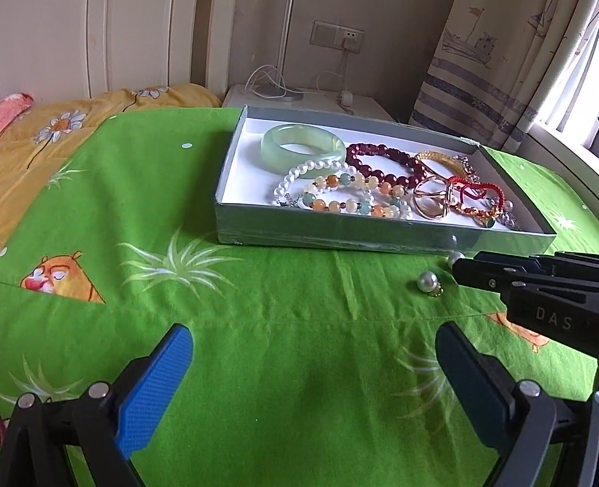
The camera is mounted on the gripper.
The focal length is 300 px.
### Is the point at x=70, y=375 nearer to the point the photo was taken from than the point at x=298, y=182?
yes

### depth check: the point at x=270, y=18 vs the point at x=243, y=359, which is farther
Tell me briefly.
Probably the point at x=270, y=18.

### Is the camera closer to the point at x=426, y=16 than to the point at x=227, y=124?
no

